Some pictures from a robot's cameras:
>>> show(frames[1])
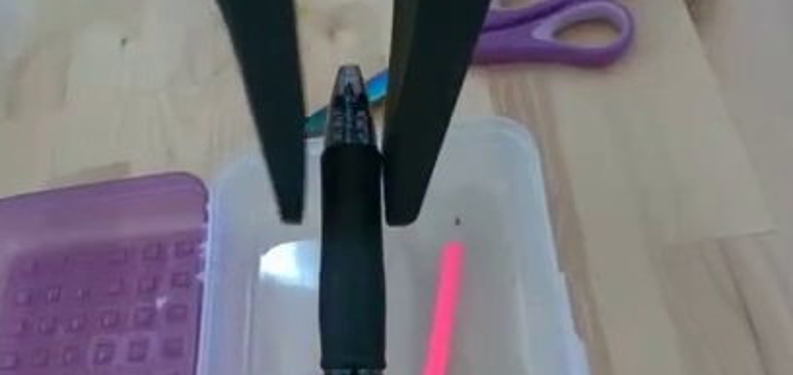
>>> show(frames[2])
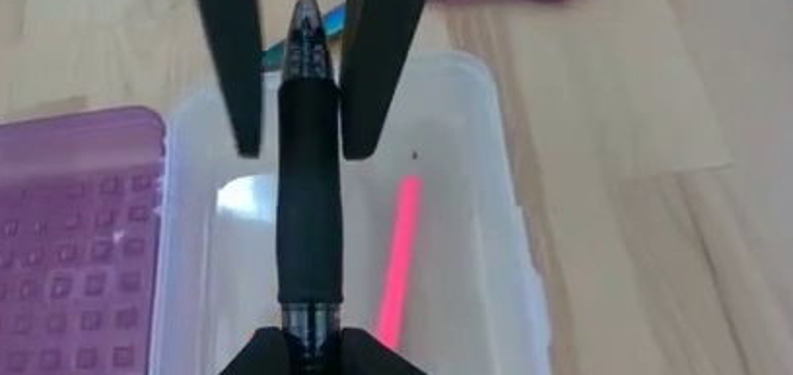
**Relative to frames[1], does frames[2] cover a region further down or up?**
down

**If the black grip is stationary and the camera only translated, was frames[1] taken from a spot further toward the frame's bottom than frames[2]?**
no

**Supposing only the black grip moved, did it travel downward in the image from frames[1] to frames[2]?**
no

